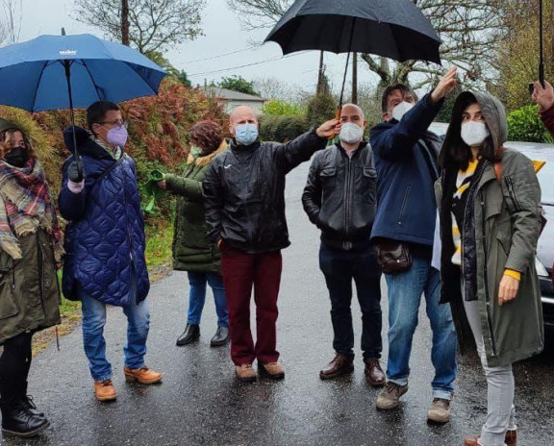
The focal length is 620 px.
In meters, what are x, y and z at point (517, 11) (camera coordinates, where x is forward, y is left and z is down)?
(16.05, -6.45, -5.68)

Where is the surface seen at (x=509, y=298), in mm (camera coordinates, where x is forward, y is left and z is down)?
(2926, -1114, 361)

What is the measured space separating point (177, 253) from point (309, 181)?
1464 mm

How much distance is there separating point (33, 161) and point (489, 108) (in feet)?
8.87

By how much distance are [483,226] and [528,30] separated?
11.4 metres

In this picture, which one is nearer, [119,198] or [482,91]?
[482,91]

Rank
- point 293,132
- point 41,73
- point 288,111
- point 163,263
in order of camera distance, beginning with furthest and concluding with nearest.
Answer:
point 288,111 > point 293,132 > point 163,263 > point 41,73

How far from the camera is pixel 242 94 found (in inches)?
2223

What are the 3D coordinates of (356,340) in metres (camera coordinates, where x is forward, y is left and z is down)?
(5.30, -0.68, 1.00)

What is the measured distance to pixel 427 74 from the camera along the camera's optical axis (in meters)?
27.3

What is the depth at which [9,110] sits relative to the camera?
8.45 metres

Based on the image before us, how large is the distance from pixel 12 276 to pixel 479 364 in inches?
129

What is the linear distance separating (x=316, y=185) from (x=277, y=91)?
5517cm

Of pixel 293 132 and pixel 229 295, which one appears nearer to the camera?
pixel 229 295

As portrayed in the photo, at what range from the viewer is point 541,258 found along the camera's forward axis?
451 cm

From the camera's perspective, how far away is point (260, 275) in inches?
174

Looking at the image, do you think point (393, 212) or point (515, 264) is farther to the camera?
point (393, 212)

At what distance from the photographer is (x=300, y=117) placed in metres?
33.4

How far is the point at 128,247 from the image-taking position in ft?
13.7

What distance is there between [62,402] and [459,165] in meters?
2.99

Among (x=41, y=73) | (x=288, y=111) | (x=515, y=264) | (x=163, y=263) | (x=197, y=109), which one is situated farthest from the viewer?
(x=288, y=111)

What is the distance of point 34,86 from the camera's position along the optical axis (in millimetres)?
4394

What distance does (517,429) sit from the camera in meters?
3.67
